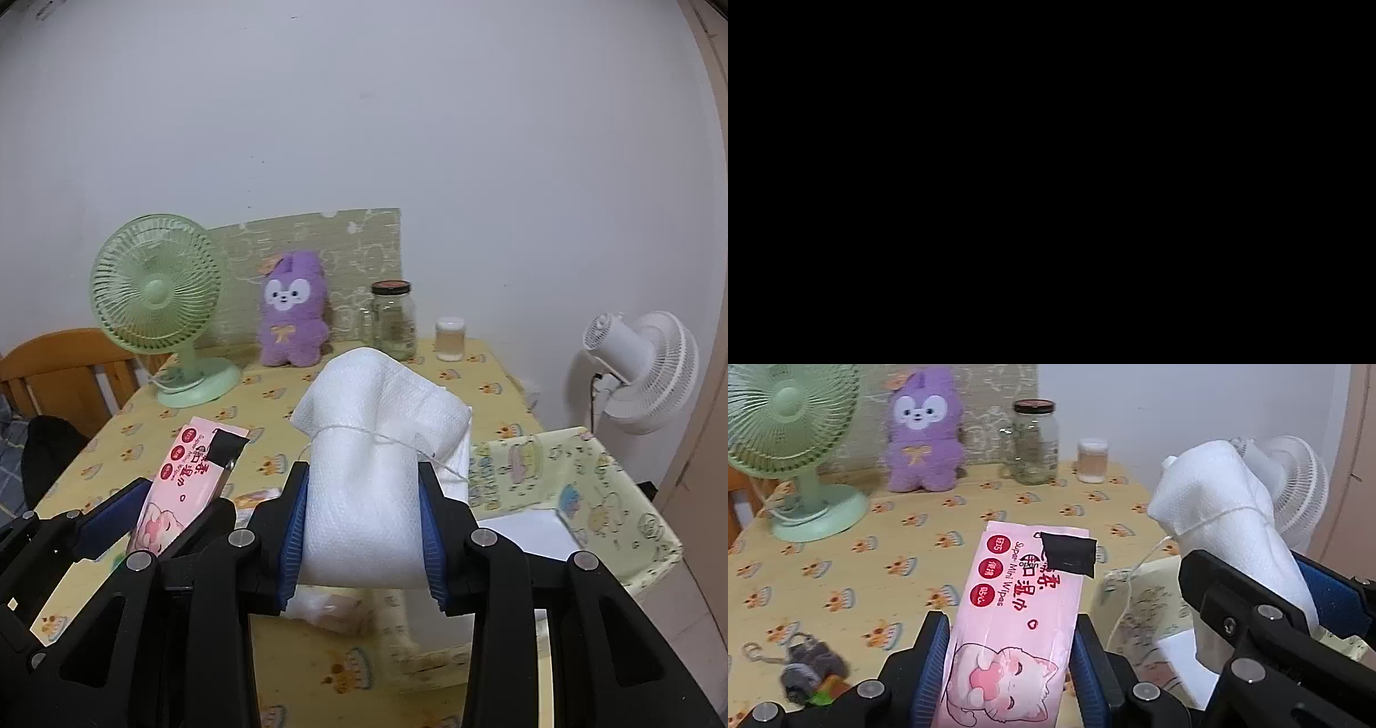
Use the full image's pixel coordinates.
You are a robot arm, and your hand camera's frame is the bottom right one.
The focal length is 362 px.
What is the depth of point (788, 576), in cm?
40.4
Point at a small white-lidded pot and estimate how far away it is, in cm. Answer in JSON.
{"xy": [1093, 461], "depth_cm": 62.4}
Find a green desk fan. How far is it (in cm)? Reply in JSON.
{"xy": [782, 411], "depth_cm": 35.0}
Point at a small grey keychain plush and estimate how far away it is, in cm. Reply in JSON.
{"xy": [807, 664], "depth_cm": 24.7}
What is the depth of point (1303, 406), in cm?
74.3
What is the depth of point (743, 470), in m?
0.369
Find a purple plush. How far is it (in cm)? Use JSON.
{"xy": [922, 437], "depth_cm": 57.6}
